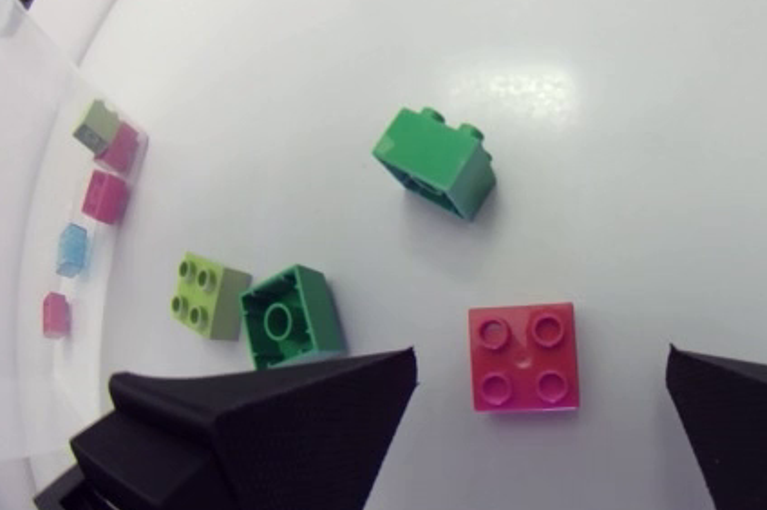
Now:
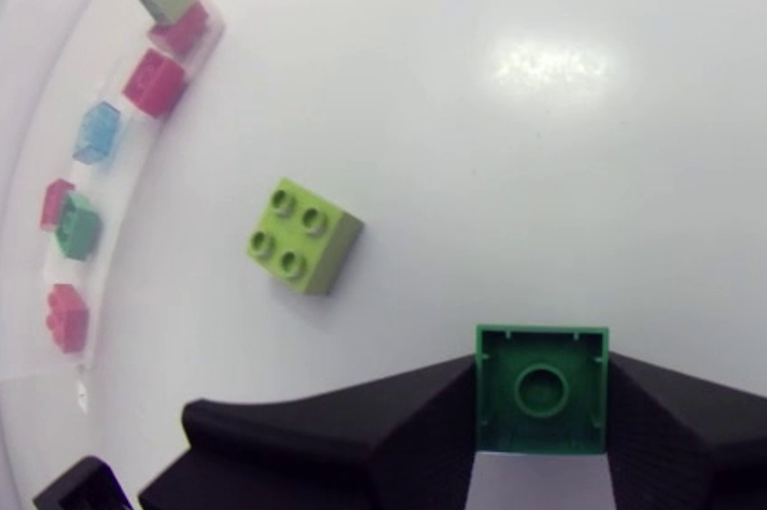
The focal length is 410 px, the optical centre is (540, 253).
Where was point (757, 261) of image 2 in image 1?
[601, 223]
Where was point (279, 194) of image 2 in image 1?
[183, 265]
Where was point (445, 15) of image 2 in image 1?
[296, 82]
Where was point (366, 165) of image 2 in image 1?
[248, 226]
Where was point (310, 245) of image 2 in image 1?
[207, 298]
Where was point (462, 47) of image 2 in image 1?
[307, 106]
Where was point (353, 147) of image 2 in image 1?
[239, 214]
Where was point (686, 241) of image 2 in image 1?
[513, 222]
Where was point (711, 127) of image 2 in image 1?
[531, 103]
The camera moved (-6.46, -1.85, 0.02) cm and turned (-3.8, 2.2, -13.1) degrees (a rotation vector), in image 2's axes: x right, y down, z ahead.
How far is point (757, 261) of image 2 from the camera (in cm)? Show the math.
Match in image 1: (601, 223)
Lens distortion: too large to triangulate
Depth by eye ≈ 14.3 cm
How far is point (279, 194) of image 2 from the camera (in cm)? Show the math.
Match in image 1: (183, 265)
Lens distortion: too large to triangulate
Depth by eye ≈ 12.2 cm
